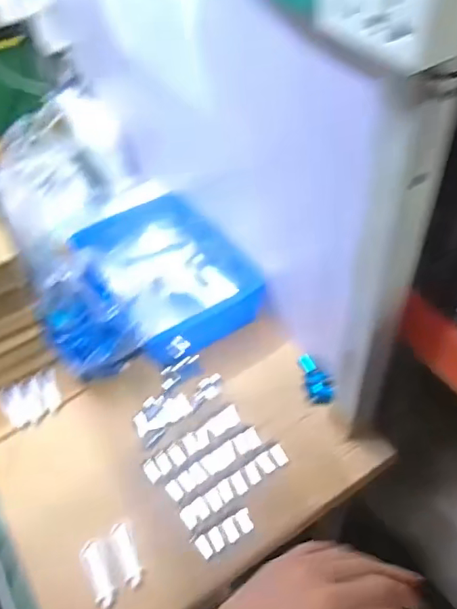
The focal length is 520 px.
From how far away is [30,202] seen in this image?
111.3 centimetres

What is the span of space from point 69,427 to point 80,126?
25.74 inches

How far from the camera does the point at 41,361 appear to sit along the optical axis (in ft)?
2.891

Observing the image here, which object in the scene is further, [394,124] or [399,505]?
[399,505]

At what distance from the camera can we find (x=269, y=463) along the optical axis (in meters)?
0.689

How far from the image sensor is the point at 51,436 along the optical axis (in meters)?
0.767

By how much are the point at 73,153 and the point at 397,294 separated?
836 millimetres

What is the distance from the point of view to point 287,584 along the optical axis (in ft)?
1.150

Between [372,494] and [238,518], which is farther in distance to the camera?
[372,494]

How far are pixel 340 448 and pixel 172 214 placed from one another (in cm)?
55.6

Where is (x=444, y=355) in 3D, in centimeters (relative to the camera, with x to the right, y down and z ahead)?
(24.3, 5.8, 56.4)

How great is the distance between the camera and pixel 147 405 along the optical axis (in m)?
0.774

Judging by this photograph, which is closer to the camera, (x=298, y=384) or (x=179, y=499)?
(x=179, y=499)

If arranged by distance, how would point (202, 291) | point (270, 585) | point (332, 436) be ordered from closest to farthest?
point (270, 585) → point (332, 436) → point (202, 291)

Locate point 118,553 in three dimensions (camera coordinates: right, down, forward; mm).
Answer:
(-134, 307, 629)

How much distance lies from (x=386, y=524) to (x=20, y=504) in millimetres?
692

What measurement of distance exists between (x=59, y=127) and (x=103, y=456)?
0.717 meters

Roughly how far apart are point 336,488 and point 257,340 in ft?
1.227

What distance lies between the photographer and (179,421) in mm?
758

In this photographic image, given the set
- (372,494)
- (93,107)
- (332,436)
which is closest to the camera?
(332,436)

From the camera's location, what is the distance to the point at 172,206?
1023 millimetres

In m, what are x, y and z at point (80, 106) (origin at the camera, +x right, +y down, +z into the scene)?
(-0.306, -0.410, 1.132)

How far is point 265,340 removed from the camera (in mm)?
994
